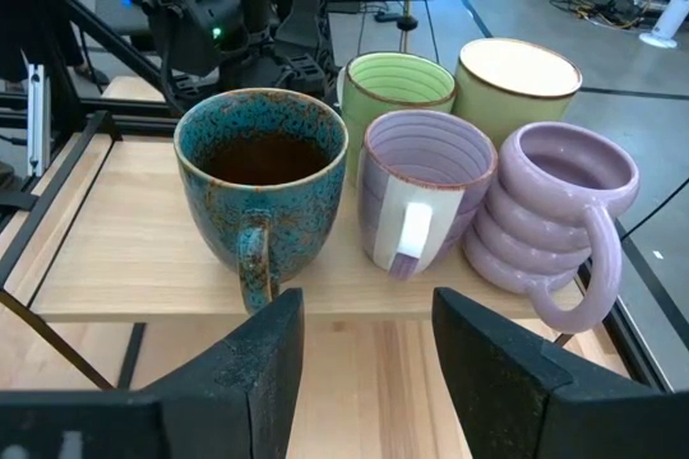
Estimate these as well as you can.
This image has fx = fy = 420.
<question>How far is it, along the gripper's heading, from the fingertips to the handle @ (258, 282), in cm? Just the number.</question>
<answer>8.1</answer>
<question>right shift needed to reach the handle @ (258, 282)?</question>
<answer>Nope.</answer>
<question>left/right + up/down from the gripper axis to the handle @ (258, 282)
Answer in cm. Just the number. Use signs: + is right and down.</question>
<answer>(-4.9, 3.7)</answer>
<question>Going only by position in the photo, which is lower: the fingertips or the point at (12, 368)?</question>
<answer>The point at (12, 368).</answer>
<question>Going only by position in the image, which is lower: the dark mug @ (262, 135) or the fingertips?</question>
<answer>The fingertips.</answer>
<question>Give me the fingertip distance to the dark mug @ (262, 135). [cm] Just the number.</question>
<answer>19.7</answer>
